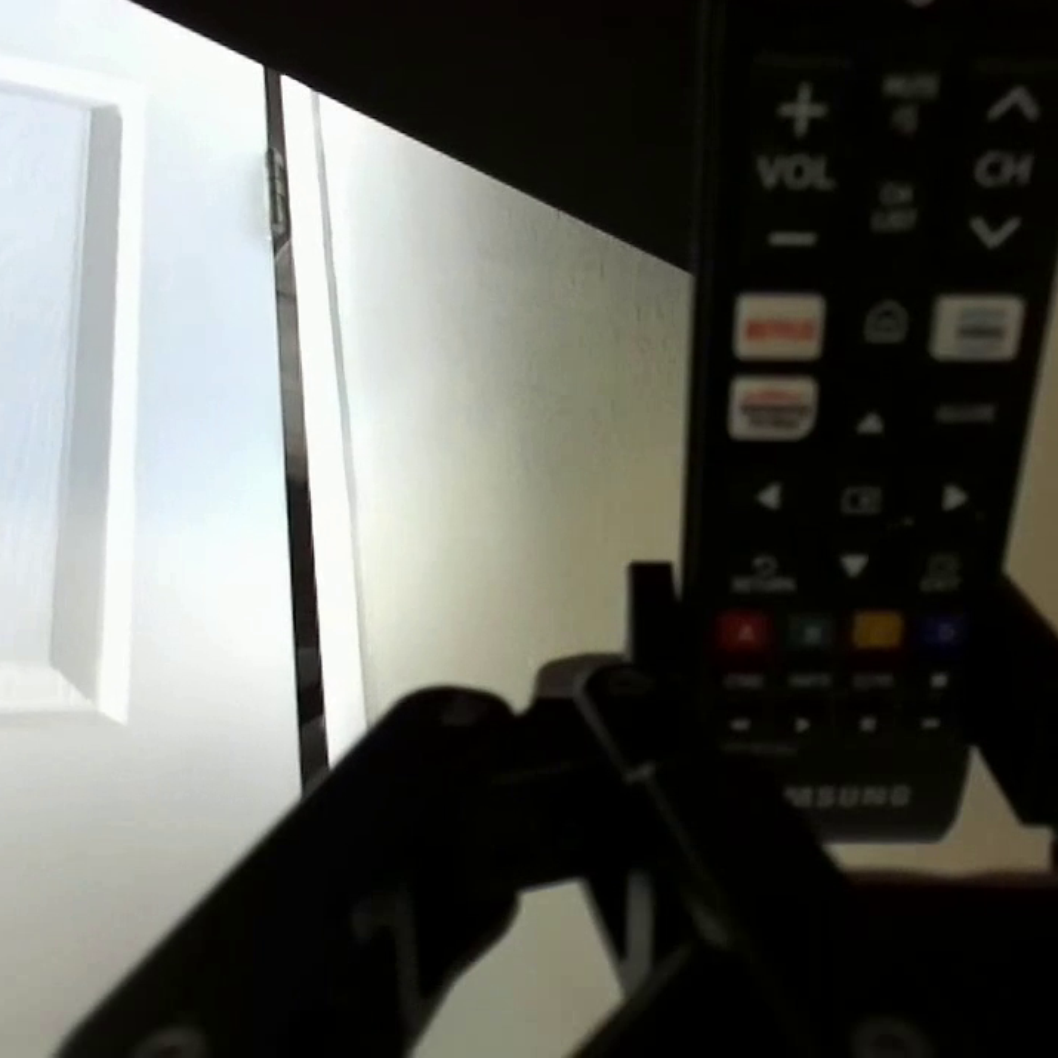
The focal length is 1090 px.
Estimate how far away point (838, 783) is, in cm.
16.1
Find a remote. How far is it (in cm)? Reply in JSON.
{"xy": [876, 378], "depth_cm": 13.6}
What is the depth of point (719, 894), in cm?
8.6
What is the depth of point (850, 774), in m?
0.160
